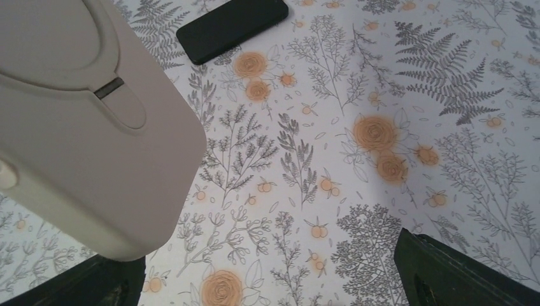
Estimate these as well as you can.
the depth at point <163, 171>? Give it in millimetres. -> around 107mm
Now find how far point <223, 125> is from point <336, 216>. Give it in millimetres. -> around 159mm
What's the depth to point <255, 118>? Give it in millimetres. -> around 315mm
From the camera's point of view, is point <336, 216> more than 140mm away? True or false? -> true
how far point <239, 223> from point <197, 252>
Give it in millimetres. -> around 49mm
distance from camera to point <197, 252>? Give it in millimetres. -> around 267mm
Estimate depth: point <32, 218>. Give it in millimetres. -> around 299mm
